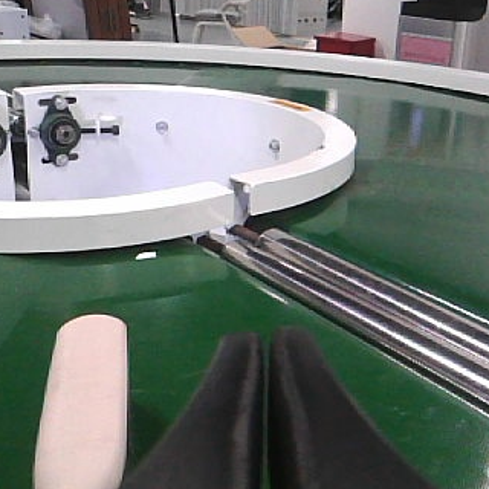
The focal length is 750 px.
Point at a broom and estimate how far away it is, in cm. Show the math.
Pixel: (80, 420)
Opposite edges: (36, 435), (128, 444)
Span in the image = √((128 − 36)² + (444 − 435)²) = 92 px
True span ≈ 4.1 cm
Distance from the camera = focal length × true span ÷ span in the image = 750 × 4.1 ÷ 92 = 33.4 cm
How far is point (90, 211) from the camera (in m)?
0.634
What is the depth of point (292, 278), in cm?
61.4
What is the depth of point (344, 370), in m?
0.483
